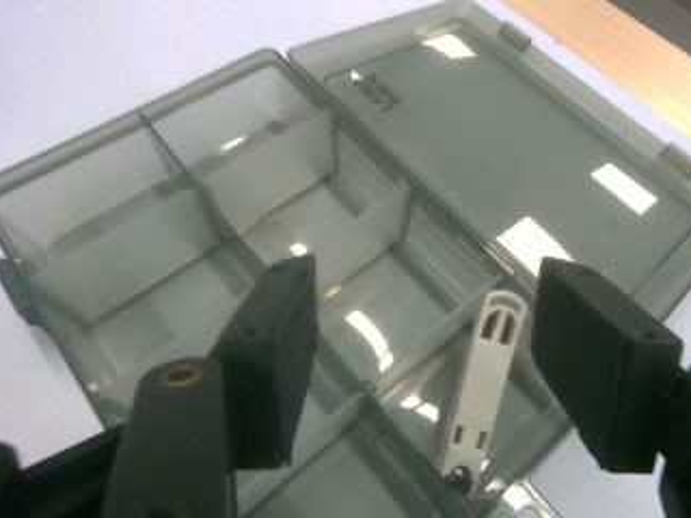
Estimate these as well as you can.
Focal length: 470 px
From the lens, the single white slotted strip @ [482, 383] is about 6 in away.
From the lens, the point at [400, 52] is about 10 in away.
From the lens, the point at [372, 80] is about 10 in away.
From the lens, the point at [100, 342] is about 8 in away.
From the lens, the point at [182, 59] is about 11 in away.
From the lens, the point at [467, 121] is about 10 in away.
